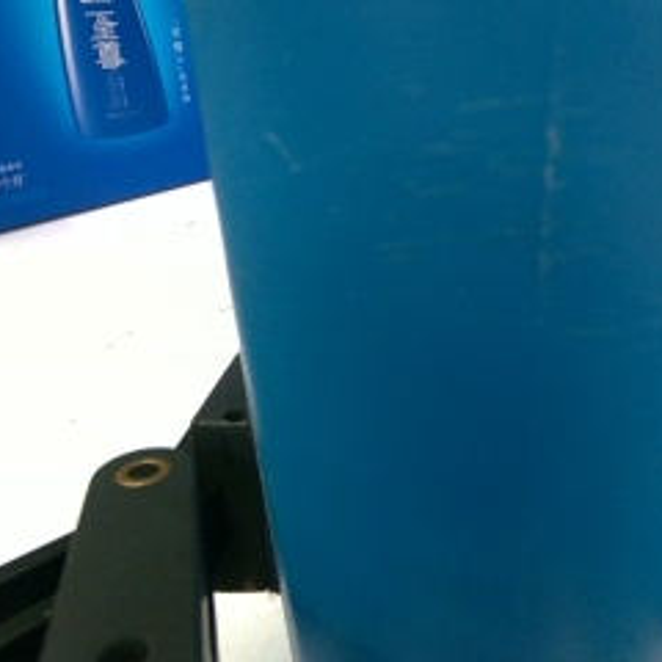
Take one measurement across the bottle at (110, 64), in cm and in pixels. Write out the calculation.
Actual size ≈ 5.8 cm
Edge pixels: (66, 73), (153, 57)
Size in pixels = √((153 − 66)² + (73 − 57)²) = 88 px
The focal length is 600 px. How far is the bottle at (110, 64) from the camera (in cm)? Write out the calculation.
Depth = focal length × actual size / size in pixels = 600 × 5.8 / 88 = 39.5 cm
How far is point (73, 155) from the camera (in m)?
0.399
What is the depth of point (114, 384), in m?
0.233
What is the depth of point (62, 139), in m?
0.391
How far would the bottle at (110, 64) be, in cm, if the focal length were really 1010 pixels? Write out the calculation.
Depth = focal length × actual size / size in pixels = 1010 × 5.8 / 88 = 66.6 cm
